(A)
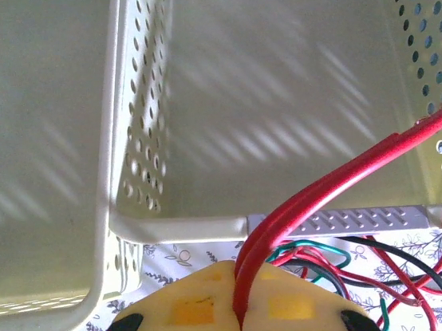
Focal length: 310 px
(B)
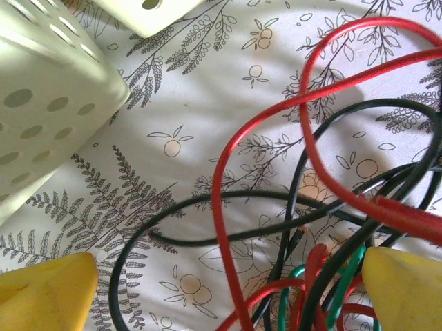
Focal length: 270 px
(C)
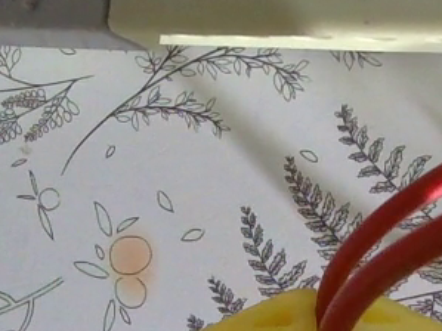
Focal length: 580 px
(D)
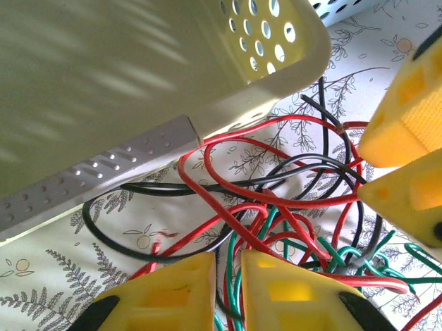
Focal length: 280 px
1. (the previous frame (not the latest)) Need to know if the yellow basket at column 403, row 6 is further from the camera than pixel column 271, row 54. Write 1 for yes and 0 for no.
0
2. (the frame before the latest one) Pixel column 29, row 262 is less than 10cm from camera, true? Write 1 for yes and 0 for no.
0
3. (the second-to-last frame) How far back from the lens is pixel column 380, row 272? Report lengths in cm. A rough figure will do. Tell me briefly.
The camera is 6cm from pixel column 380, row 272.
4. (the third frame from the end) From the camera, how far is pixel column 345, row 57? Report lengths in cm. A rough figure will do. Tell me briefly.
11cm or so.
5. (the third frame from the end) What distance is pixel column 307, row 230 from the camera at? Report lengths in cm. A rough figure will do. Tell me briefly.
It's roughly 12cm from the lens.
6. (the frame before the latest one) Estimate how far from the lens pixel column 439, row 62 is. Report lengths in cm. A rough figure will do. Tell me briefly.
About 14cm.
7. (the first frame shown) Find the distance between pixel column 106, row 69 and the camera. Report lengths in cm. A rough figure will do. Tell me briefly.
Roughly 17cm.
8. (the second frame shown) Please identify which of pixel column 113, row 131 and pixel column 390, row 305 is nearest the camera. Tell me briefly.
Pixel column 390, row 305 is the nearer one.
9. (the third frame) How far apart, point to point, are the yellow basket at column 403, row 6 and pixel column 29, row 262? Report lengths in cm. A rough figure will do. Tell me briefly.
I'd say 15cm.
